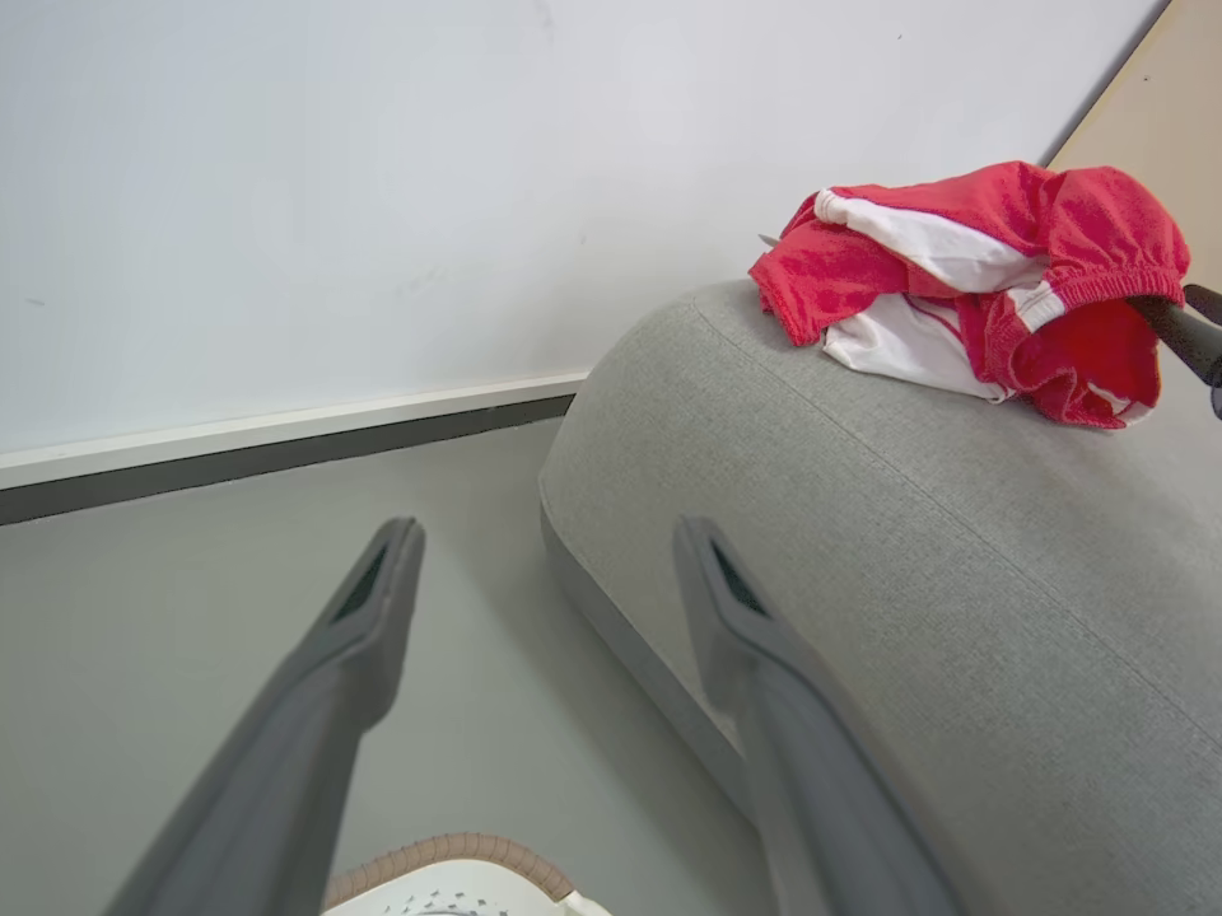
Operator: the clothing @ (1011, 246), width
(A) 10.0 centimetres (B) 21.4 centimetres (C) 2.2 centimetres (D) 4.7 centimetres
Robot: B
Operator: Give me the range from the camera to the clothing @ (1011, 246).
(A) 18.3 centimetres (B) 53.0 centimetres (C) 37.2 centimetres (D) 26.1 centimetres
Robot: C
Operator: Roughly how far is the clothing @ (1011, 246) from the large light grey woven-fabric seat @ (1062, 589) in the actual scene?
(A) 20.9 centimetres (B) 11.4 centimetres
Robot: A
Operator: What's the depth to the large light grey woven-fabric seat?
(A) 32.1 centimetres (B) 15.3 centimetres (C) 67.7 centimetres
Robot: A
